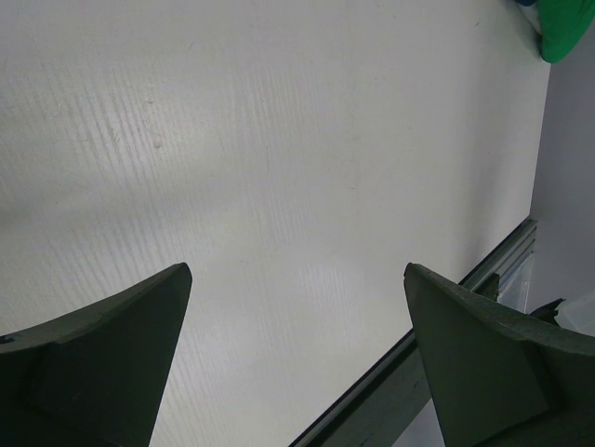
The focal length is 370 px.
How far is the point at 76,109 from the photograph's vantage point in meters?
0.169

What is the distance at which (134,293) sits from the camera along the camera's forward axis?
108mm

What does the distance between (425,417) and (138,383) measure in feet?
1.884

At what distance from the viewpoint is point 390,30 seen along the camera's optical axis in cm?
30.1

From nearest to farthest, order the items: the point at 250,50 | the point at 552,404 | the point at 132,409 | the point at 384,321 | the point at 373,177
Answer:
the point at 552,404 → the point at 132,409 → the point at 250,50 → the point at 373,177 → the point at 384,321

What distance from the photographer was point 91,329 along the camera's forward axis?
0.082 m

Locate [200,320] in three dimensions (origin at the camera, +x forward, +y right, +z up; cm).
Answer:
(24.4, -6.4, -5.9)

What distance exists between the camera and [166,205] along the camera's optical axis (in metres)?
0.210

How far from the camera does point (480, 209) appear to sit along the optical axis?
0.521 m

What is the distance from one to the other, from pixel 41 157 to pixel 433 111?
348 millimetres

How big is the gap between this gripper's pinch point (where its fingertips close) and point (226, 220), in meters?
0.103

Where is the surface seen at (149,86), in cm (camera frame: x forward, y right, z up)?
(18.8, -7.7, 7.7)

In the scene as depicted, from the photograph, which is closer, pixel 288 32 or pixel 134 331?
pixel 134 331

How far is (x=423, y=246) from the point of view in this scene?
0.431 metres

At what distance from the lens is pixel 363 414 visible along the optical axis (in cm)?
42.6

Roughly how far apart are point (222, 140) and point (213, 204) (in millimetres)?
40

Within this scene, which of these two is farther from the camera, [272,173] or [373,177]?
[373,177]

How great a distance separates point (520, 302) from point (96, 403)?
911mm

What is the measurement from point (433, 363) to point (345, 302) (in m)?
0.235

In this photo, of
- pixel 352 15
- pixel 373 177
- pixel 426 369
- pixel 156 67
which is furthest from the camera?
pixel 373 177

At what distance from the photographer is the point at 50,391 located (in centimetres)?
6.8

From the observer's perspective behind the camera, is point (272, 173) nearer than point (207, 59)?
No

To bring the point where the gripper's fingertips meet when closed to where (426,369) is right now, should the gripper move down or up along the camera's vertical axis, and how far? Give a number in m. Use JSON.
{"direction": "down", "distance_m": 0.030}

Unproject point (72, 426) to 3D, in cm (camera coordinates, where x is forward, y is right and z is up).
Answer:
(7.4, -4.6, -4.0)

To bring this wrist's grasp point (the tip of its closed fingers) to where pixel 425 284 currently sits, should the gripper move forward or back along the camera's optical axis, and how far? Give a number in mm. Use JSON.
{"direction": "back", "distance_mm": 24}

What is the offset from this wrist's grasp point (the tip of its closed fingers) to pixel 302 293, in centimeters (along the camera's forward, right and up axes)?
(15.7, 0.7, -3.4)

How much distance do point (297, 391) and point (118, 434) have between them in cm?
26.4
